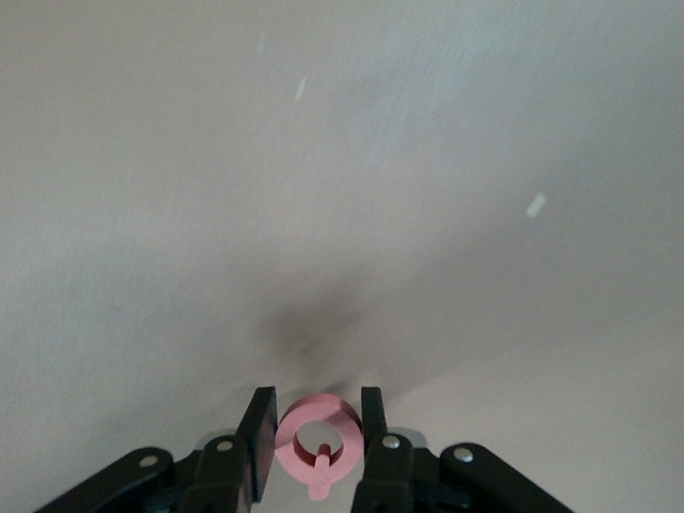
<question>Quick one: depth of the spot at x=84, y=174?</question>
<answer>6.2 inches.</answer>
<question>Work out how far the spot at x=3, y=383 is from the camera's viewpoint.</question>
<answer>Around 6.6 inches.</answer>
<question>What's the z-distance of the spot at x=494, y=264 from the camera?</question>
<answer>About 6.9 inches from the camera.</answer>
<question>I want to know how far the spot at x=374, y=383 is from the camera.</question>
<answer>Approximately 7.0 inches.</answer>
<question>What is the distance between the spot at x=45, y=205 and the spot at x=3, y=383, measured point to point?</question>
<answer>My estimate is 3.0 inches.</answer>
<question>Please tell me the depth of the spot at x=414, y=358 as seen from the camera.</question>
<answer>7.0 inches or so.</answer>
